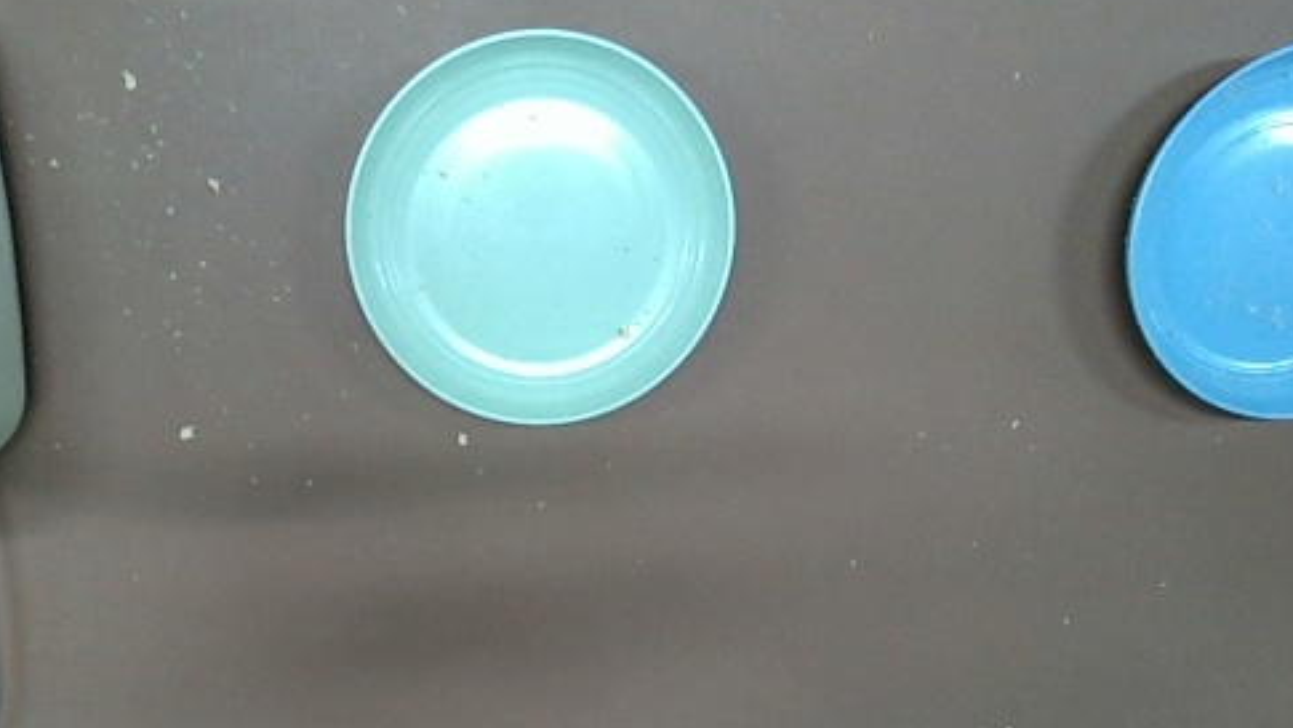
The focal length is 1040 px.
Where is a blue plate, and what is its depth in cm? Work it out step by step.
Position in the image: (1241, 252)
Endpoints: (1242, 70), (1242, 412)
Size in the image = 412 − 70 = 342 px
Real size ≈ 18.1 cm
Distance = focal length × real size / size in the image = 1040 × 18.1 / 342 = 55.0 cm
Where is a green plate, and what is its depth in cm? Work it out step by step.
Position in the image: (542, 204)
Endpoints: (541, 30), (541, 422)
Size in the image = 422 − 30 = 392 px
Real size ≈ 19.9 cm
Distance = focal length × real size / size in the image = 1040 × 19.9 / 392 = 52.8 cm
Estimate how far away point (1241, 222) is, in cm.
55.1
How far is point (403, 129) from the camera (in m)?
0.522
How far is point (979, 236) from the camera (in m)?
0.559
